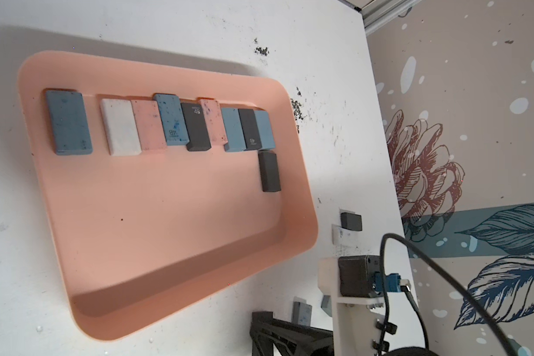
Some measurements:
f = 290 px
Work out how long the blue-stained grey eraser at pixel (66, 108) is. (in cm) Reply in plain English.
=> In the real world, the longest dimension of the blue-stained grey eraser at pixel (66, 108) is about 4.6 cm.
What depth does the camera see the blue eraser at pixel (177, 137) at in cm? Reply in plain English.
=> The estimated depth of the blue eraser at pixel (177, 137) from the camera is 27.6 cm.
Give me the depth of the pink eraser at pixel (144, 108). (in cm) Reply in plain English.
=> The pink eraser at pixel (144, 108) is at a depth of 26.3 cm.
